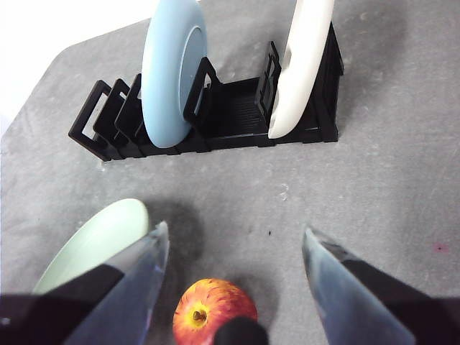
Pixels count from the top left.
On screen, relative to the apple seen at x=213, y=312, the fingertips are higher.
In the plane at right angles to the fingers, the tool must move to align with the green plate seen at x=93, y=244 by 19 cm left and 17 cm down.
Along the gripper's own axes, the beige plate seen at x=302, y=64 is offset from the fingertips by 5 cm right, 6 cm up and 16 cm forward.
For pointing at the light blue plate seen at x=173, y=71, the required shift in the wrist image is up.
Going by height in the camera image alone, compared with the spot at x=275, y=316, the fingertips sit higher.
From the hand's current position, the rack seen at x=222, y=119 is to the left.
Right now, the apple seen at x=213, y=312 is 17 cm from the gripper tips.
